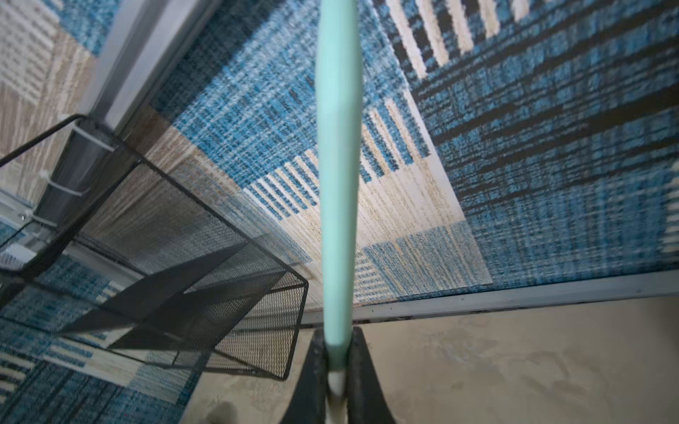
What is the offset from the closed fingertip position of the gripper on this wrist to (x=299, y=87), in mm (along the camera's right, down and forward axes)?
(-31, -145, 101)

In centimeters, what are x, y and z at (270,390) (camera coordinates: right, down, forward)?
(-10.7, 27.4, 38.8)

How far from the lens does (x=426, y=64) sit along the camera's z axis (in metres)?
0.17

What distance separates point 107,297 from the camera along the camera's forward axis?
491 mm

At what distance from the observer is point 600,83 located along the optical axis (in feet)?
0.51

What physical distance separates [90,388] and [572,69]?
2.550 ft

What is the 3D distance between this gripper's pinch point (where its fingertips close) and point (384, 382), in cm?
25.6

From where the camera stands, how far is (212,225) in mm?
354

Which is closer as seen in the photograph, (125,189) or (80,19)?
(80,19)

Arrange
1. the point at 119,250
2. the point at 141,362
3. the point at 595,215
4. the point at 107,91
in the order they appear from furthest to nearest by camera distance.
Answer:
the point at 141,362 > the point at 119,250 > the point at 595,215 > the point at 107,91

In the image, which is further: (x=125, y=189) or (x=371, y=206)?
(x=125, y=189)

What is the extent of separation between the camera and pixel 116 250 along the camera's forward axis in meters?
0.47

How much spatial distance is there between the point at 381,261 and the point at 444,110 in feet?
0.65

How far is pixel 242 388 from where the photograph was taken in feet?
1.40

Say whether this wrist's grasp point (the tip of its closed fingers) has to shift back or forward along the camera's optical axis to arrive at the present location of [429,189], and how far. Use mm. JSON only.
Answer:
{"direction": "forward", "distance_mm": 142}

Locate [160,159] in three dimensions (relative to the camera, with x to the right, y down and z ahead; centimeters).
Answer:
(-20.7, -5.5, 28.3)

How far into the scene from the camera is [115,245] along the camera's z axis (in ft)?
1.51

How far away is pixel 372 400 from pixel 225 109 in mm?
237

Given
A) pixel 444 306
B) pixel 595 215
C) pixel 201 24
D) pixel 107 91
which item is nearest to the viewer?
pixel 201 24

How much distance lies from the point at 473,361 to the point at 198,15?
371 mm

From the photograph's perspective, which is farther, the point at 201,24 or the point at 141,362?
the point at 141,362

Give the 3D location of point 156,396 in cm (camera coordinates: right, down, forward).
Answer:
(-38.5, 37.3, 51.0)

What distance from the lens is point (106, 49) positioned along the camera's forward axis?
0.16m

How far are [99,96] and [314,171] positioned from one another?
7.25 inches

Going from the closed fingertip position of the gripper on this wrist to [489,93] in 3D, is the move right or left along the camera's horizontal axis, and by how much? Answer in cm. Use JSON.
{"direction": "right", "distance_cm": 11.1}

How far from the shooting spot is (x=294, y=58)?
18.2 centimetres

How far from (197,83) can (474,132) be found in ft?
0.78
